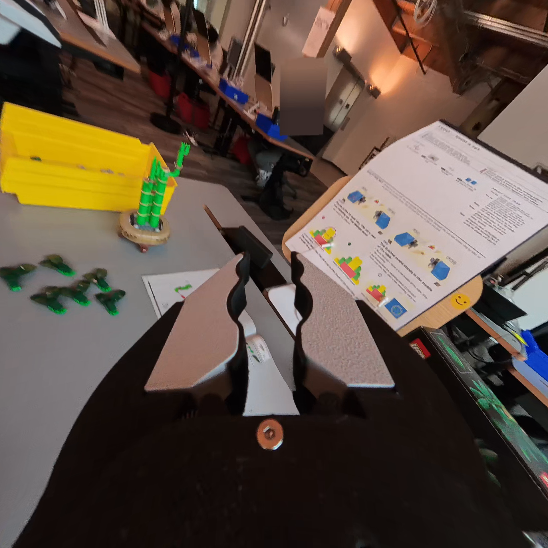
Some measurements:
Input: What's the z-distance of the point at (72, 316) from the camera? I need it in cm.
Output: 35.3 cm
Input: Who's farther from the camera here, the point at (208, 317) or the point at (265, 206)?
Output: the point at (265, 206)
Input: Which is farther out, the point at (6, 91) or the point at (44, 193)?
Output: the point at (6, 91)
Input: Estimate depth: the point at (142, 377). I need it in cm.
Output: 6.6 cm
